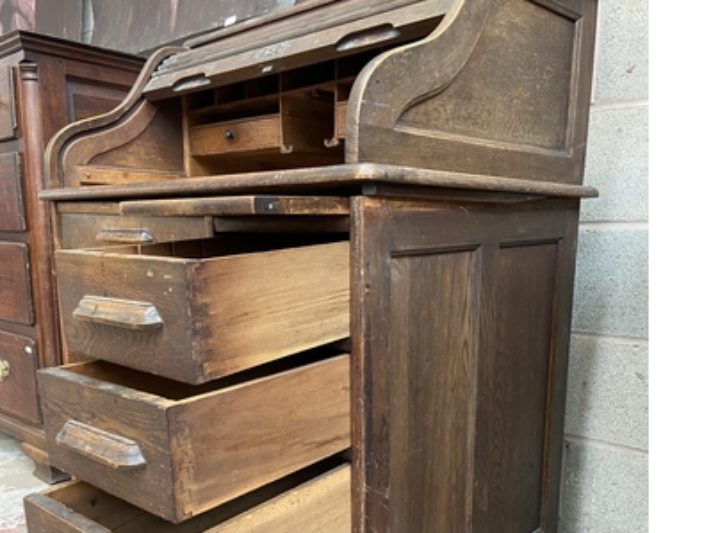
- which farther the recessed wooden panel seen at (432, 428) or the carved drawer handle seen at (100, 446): The recessed wooden panel
